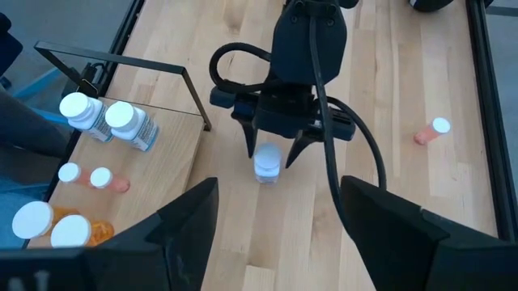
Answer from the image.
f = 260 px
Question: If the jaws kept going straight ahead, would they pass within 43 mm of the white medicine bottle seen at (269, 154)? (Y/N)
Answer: N.

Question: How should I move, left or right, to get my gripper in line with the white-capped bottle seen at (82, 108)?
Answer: Left.

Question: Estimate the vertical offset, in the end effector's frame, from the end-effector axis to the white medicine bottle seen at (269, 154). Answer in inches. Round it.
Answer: Down by 4 in.

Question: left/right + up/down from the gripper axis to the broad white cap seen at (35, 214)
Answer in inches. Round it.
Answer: Left by 12 in, then down by 6 in.

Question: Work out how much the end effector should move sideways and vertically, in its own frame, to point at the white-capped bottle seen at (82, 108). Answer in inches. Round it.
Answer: Left by 10 in, then down by 1 in.

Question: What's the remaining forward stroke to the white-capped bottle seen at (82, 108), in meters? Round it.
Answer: 0.26 m.

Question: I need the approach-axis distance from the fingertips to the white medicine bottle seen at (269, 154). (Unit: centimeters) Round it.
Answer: 25 cm.

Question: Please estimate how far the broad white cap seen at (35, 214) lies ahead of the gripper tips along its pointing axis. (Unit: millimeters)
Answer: 181 mm.

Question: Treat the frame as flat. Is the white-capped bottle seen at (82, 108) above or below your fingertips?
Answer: Above.

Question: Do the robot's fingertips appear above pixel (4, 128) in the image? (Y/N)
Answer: N.

